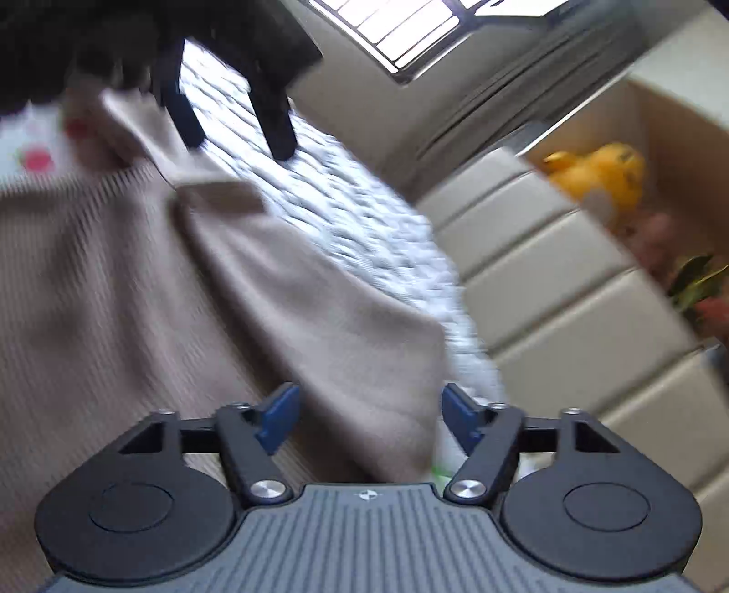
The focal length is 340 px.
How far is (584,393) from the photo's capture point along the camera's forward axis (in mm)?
422

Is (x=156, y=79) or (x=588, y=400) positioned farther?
(x=588, y=400)

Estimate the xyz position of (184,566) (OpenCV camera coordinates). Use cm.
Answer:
(-2.8, 3.9, 3.5)

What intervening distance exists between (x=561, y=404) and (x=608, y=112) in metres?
0.936

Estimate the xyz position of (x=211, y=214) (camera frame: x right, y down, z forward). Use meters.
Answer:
(-0.108, -0.065, 0.211)

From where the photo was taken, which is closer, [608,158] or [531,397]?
[531,397]

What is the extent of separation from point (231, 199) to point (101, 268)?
0.132 meters

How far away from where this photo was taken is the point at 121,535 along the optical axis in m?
0.036

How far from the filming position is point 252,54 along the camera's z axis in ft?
0.379

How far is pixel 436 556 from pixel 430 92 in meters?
1.737

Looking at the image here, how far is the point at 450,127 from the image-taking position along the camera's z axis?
1.433 metres

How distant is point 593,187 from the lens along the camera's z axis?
0.736 meters

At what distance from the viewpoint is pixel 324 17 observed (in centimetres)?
106.3

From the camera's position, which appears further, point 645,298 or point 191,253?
point 645,298

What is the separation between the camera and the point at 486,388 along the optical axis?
464mm

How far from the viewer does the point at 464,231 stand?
2.463 ft

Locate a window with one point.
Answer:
(410, 27)

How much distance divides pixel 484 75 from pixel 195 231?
1708mm
